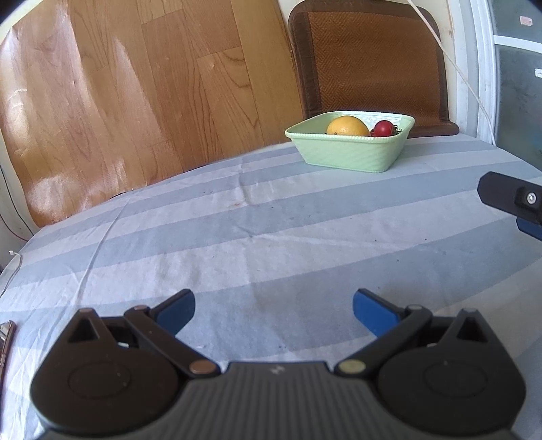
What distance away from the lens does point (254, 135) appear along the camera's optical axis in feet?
1.583

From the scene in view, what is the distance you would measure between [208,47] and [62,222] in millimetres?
495

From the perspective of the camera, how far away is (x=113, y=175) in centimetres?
46.4

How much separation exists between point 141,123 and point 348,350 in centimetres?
51.8

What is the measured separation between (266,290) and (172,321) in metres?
0.088

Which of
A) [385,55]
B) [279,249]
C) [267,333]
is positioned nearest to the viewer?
[267,333]

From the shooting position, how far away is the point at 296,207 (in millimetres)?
267

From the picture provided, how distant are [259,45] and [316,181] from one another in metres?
0.302

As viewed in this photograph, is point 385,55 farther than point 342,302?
Yes

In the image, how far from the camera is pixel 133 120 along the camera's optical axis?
0.415 m

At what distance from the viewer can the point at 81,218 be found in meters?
0.407

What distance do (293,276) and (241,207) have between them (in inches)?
5.08

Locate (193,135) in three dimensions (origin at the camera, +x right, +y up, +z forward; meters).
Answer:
(-0.168, 0.193, 0.460)

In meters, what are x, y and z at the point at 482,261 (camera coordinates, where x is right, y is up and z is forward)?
(0.166, -0.024, 0.154)

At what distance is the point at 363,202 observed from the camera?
0.251 m

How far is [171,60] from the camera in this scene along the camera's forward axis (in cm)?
36.5

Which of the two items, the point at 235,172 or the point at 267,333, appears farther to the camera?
the point at 235,172

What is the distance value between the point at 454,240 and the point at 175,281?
0.246 metres

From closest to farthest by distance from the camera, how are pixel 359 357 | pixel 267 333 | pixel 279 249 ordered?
1. pixel 359 357
2. pixel 267 333
3. pixel 279 249

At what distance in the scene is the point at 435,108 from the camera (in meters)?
0.471

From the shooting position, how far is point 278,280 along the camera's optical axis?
0.187 meters

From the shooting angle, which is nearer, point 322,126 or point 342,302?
point 342,302

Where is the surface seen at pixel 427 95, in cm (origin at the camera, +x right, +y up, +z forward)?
(35.4, 32.2, 45.1)
